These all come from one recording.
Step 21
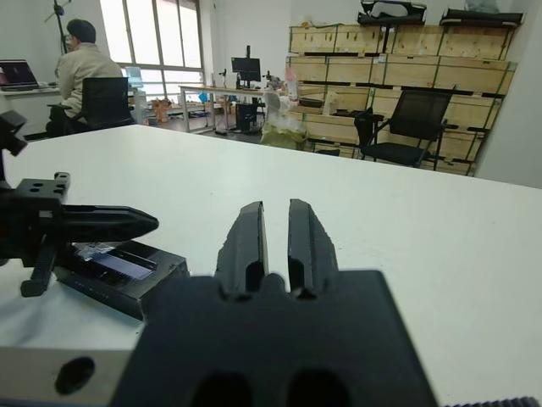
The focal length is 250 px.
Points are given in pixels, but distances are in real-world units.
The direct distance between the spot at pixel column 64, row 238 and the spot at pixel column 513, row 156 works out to 2714 millimetres.
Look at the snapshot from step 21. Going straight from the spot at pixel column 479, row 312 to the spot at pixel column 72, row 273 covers 351 millimetres.
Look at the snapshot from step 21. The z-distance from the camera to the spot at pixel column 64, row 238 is 209 millimetres.
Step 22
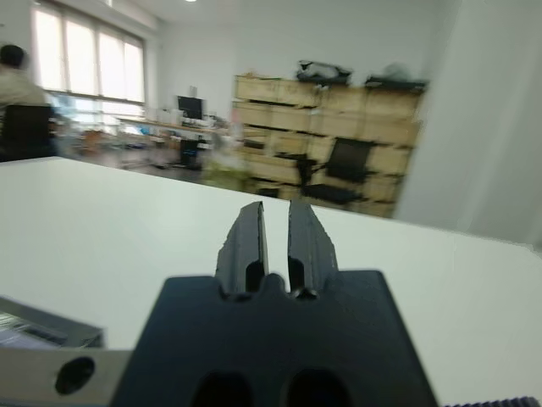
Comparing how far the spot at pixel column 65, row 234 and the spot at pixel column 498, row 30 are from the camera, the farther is the spot at pixel column 498, row 30.
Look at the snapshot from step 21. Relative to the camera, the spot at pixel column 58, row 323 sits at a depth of 189 millimetres.
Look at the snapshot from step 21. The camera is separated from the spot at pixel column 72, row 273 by 211 millimetres.
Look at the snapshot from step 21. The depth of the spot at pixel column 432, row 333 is 196 millimetres.
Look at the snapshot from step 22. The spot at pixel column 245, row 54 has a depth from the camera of 3104 millimetres.
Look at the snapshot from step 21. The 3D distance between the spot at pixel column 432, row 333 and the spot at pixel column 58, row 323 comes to 290 millimetres.
